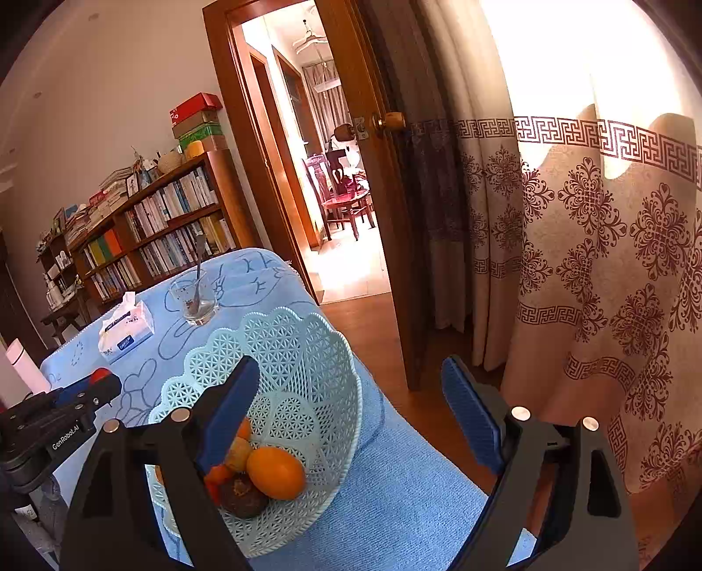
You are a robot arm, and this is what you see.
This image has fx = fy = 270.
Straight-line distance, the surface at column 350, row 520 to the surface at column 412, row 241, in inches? 32.4
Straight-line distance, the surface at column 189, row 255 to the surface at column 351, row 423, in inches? 59.2
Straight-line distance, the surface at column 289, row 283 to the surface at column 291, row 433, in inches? 9.2
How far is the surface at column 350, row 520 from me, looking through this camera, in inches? 4.8
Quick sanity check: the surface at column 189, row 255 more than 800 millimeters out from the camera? Yes.
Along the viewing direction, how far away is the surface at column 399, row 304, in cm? 79.6
